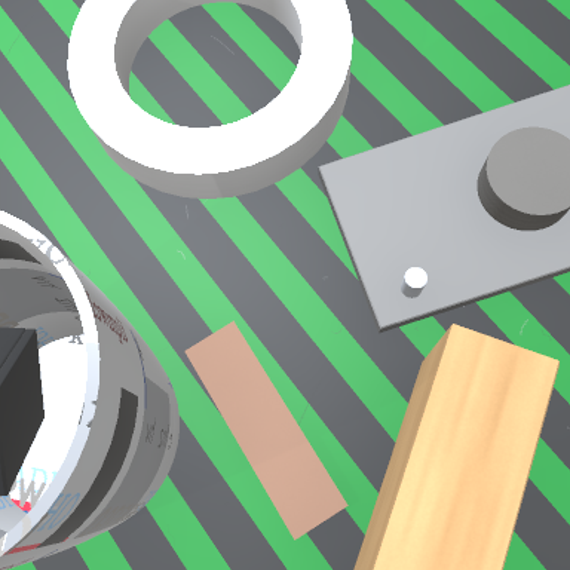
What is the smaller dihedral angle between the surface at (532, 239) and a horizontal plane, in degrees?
0 deg
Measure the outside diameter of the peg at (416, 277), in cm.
0.8 cm
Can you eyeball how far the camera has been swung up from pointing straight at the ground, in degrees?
16 deg
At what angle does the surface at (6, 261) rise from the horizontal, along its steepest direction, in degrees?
89 deg
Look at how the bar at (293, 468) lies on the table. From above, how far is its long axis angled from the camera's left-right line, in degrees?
58 deg
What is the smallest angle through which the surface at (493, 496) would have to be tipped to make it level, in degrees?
0 deg
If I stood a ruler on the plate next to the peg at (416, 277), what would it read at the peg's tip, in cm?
1.3 cm
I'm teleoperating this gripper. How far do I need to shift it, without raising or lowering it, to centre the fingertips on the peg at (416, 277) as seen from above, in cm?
6.1 cm
